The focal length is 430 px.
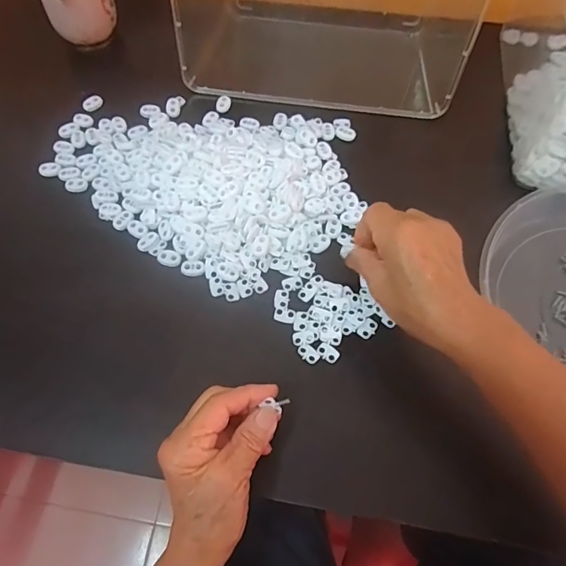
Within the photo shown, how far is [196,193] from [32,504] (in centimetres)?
95.0

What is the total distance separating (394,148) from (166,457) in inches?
15.21

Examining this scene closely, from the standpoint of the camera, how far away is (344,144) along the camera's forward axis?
48.2 cm

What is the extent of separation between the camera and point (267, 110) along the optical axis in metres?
0.495

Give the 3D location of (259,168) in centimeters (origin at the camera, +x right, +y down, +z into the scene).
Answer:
(-2.4, -11.1, 42.9)

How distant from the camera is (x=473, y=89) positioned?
514mm

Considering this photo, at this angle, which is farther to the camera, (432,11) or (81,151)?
(432,11)

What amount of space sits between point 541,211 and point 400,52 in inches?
10.98

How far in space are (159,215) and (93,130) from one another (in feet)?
0.474

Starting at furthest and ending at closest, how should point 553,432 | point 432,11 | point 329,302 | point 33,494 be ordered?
point 33,494, point 432,11, point 329,302, point 553,432

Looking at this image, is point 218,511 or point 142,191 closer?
point 218,511

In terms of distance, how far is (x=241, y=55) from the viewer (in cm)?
59.1

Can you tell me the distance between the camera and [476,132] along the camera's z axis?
0.487 m

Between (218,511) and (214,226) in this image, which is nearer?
(218,511)

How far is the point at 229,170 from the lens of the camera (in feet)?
1.387

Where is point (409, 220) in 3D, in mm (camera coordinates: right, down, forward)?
(85, -42, 299)

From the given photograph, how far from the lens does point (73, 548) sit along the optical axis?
97.5cm

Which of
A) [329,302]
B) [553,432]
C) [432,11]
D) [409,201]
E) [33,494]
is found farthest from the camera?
[33,494]

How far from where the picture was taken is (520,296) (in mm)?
401

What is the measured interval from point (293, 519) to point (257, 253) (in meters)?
0.298

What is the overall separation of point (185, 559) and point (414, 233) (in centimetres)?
25.8

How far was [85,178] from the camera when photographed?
44.3 cm

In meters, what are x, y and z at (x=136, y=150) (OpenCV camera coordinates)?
(-0.153, -0.137, 0.451)
